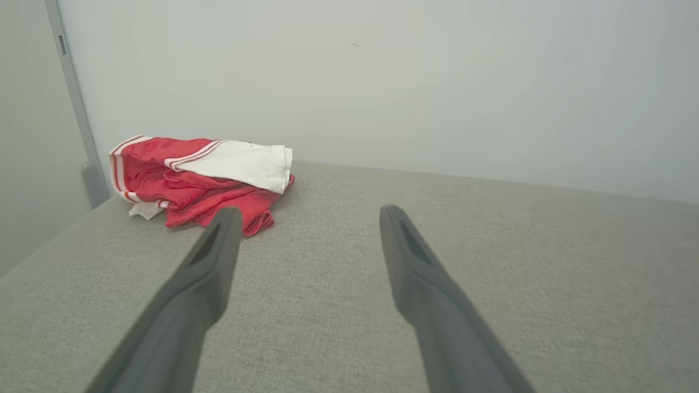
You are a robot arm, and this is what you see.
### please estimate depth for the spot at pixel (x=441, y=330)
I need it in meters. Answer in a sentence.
From the viewpoint of this photo, the spot at pixel (x=441, y=330) is 0.067 m away.

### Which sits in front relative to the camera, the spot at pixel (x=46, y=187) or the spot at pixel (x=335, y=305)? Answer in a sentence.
Of the spot at pixel (x=46, y=187) and the spot at pixel (x=335, y=305), the lower depth value goes to the spot at pixel (x=335, y=305).

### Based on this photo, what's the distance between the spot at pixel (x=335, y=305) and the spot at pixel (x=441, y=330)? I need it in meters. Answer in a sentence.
A string stretched from the spot at pixel (x=335, y=305) to the spot at pixel (x=441, y=330) would measure 0.214 m.

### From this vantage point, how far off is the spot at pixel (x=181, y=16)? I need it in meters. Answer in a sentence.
The spot at pixel (x=181, y=16) lies at roughly 0.621 m from the camera.

